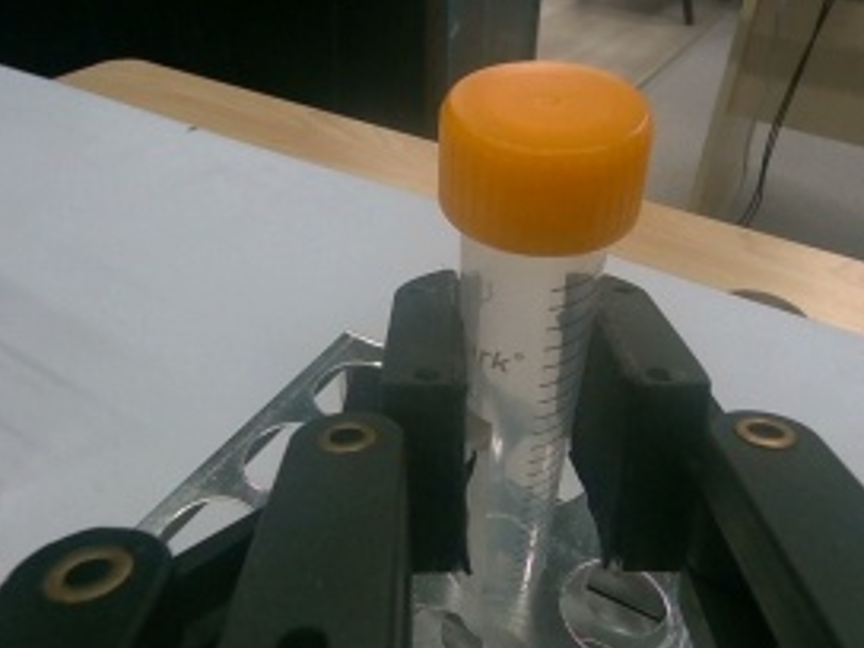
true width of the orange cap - 0.018 meters.
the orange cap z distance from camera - 0.058 meters.
